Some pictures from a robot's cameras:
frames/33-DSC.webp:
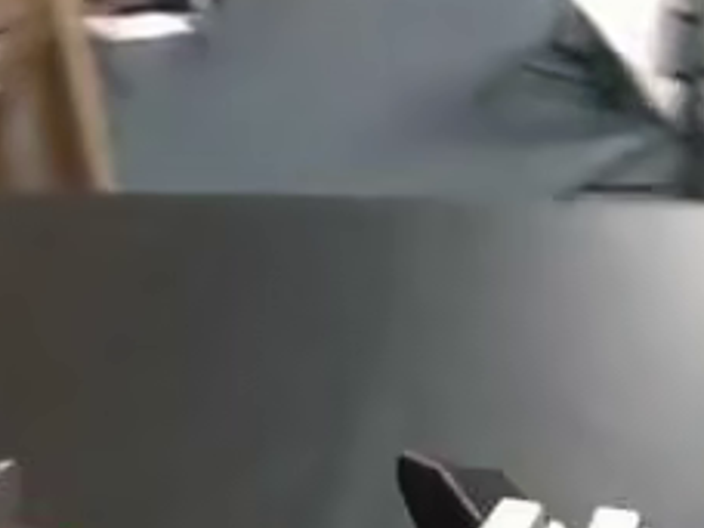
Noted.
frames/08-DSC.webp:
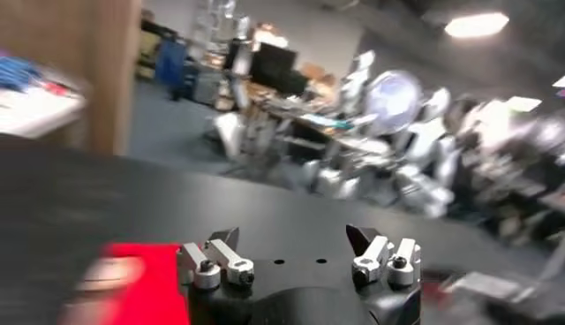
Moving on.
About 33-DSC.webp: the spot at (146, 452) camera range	15 inches
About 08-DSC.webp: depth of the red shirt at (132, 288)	11 inches
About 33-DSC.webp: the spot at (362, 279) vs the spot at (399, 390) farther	The spot at (362, 279)
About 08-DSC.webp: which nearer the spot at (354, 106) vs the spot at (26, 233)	The spot at (26, 233)
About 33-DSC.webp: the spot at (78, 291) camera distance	20 inches
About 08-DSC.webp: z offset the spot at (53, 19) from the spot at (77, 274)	30 inches
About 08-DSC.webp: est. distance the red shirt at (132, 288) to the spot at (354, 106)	115 inches
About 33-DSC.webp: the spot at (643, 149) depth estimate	112 inches
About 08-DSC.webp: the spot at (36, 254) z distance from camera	12 inches
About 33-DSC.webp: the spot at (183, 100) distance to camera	144 inches
